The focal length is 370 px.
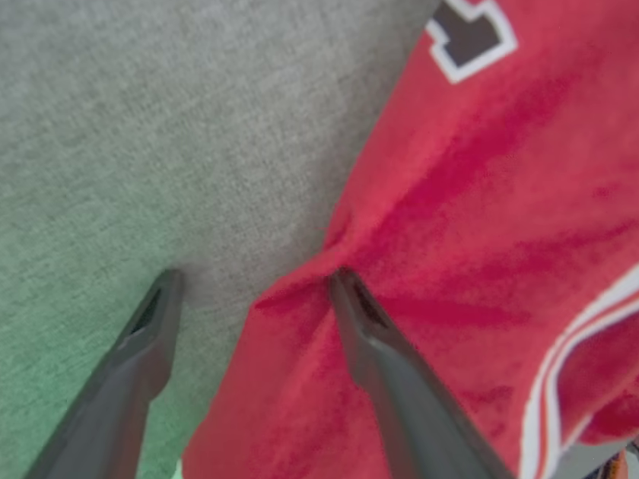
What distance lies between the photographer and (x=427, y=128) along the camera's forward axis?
0.087 meters

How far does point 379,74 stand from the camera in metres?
0.090

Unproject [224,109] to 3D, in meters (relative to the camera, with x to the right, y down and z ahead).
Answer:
(-0.021, -0.029, 0.080)

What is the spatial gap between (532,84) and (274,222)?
0.233 ft

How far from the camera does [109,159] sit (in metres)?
0.075

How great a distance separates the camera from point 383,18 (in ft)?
0.284

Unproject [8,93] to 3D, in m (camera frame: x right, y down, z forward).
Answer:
(-0.064, -0.030, 0.066)

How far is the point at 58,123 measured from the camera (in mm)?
70

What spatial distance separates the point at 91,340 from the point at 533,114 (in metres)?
0.125

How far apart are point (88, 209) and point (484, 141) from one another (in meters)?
0.096

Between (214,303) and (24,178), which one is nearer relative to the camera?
(24,178)

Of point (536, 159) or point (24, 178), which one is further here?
point (536, 159)

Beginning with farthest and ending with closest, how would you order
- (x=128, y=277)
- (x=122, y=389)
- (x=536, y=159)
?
(x=536, y=159), (x=128, y=277), (x=122, y=389)

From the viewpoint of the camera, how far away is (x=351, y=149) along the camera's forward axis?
0.093 metres

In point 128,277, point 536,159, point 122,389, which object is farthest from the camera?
point 536,159

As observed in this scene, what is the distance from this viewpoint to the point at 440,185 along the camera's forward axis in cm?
9.9

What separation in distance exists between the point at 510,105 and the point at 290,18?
57mm

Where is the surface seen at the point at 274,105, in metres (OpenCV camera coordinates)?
(-0.010, -0.031, 0.084)

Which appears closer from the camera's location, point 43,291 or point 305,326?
point 43,291

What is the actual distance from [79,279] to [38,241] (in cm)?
1.3

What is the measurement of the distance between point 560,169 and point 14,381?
0.153m

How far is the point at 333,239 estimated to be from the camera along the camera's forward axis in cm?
9.6

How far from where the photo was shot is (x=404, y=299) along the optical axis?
0.108 m
